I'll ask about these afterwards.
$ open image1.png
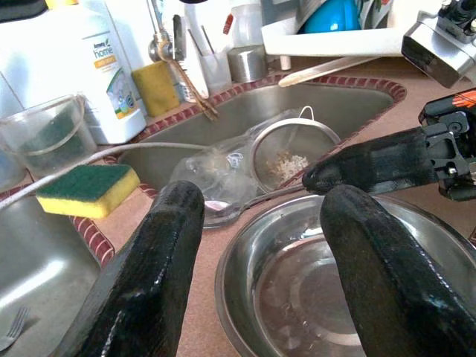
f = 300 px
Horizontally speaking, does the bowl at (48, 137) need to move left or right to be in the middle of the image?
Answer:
right
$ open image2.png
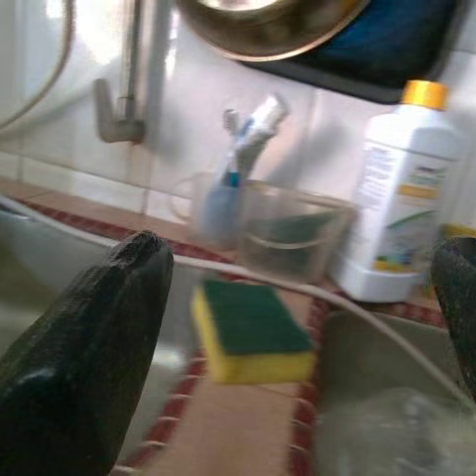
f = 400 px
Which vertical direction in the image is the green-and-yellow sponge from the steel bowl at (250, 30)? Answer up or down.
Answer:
down
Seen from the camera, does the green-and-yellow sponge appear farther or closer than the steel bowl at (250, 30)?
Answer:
closer
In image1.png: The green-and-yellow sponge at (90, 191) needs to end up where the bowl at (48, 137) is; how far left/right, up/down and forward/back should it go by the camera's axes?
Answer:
left: 0.098 meters; up: 0.070 meters; forward: 0.080 meters
